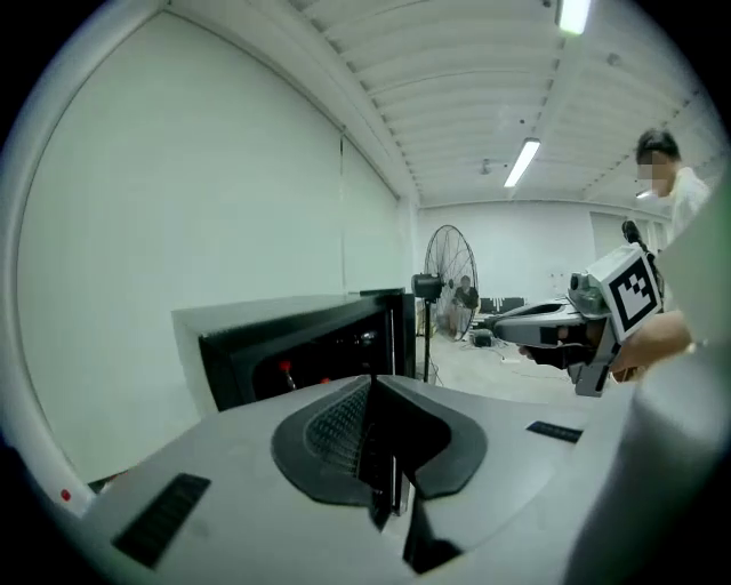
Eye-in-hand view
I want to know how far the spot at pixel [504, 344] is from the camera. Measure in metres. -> 2.21
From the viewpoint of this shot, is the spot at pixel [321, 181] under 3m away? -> yes
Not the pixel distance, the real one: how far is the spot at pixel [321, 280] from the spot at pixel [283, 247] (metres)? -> 0.36
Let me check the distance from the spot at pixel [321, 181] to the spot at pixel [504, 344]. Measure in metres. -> 3.14
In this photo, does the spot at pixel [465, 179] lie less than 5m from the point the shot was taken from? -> yes
